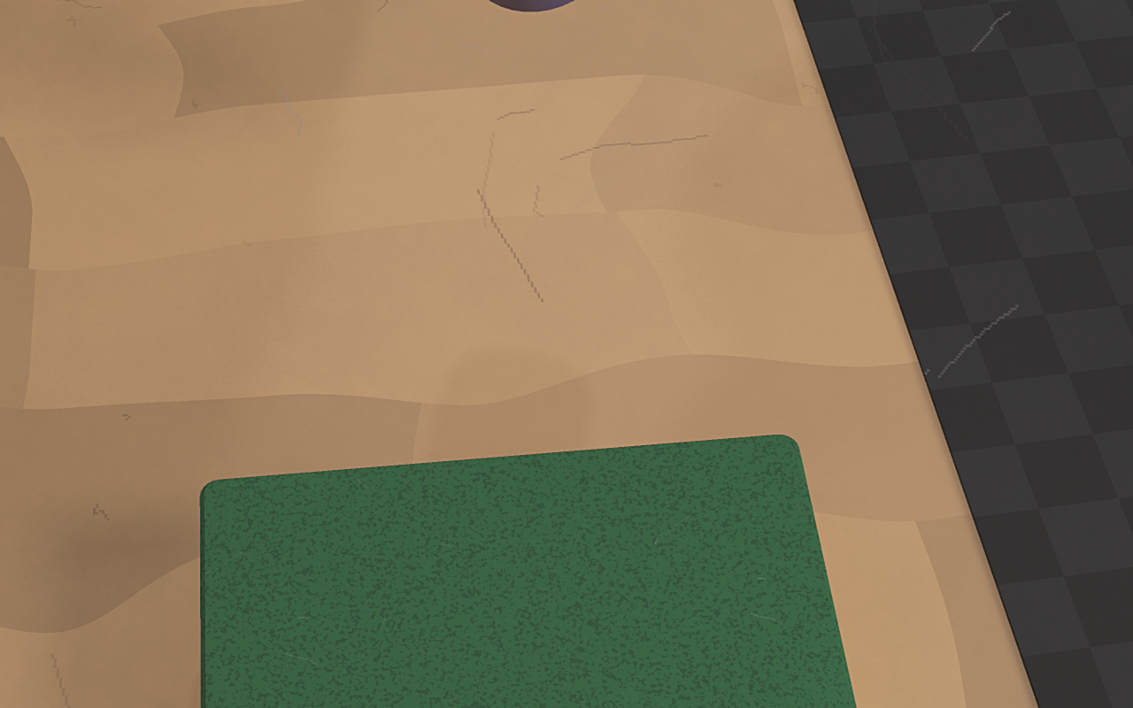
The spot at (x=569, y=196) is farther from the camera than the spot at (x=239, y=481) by 94 millimetres.
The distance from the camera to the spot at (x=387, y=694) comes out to 396 millimetres.
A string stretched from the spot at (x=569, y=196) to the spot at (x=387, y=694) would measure 160 millimetres.
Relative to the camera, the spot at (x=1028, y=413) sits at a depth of 478 millimetres.
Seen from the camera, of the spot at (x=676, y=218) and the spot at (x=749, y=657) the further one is the spot at (x=676, y=218).
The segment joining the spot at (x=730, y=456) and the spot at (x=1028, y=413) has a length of 82 millimetres.
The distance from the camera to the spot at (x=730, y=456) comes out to 431 millimetres.
